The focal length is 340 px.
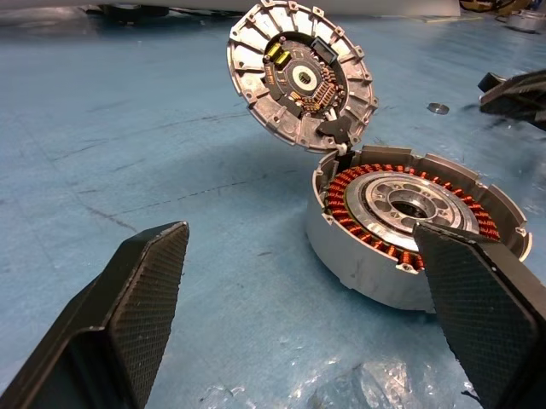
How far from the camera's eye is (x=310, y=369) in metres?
0.113

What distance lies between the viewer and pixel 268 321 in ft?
0.410

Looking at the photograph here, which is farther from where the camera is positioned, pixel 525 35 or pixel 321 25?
pixel 525 35

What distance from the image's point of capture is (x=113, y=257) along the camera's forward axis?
0.075 metres

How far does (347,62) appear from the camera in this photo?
0.196m

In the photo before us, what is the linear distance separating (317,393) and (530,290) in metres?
0.071

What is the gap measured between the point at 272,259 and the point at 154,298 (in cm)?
7.7

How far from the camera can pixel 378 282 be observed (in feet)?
0.403

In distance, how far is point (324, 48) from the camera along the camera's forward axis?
191 mm

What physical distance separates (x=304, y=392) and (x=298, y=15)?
18.4 cm

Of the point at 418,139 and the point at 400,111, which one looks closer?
the point at 418,139

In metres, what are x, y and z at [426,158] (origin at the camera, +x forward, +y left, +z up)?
(0.178, -0.082, 0.027)

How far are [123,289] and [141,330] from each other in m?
0.011

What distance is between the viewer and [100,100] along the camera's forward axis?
259mm

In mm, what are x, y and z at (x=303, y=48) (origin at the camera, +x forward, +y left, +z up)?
(187, -17, 90)

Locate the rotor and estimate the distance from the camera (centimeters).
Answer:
[438,108], 33.1 centimeters

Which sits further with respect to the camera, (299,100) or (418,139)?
(418,139)

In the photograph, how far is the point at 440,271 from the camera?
9.1 cm
